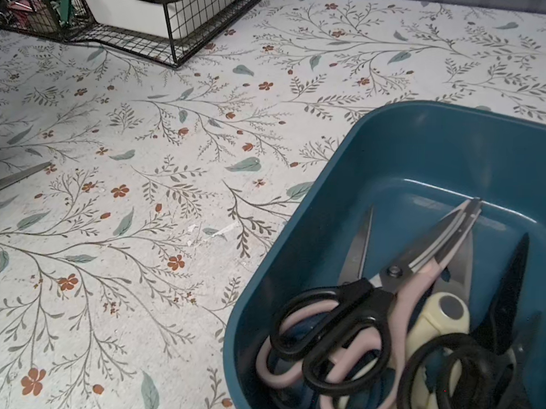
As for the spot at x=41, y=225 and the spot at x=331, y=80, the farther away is the spot at x=331, y=80.
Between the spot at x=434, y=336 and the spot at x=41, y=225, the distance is 333 mm.
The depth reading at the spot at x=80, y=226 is 324 mm.
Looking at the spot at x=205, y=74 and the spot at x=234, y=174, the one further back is the spot at x=205, y=74.
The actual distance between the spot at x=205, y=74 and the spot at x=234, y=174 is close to 176 mm.
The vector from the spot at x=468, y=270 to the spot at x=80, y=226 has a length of 316 mm.
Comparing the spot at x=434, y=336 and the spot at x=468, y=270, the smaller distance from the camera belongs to the spot at x=434, y=336.
